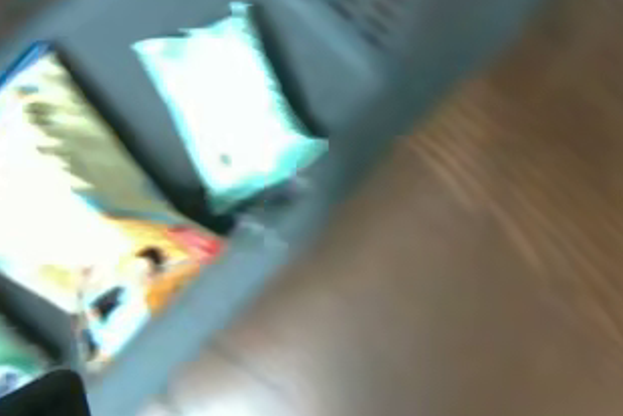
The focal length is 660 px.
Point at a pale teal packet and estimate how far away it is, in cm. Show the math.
Pixel: (226, 108)
Edges: (176, 129), (277, 78)
Size in pixels = √((277 − 176)² + (129 − 78)²) = 113 px
Physical size ≈ 7.6 cm
Distance from the camera = focal length × physical size ÷ size in pixels = 660 × 7.6 ÷ 113 = 44.4 cm
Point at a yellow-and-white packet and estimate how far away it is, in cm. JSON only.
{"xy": [53, 196], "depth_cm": 37.3}
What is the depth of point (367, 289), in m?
0.469
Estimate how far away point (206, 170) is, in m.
0.425
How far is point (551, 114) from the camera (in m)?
0.502
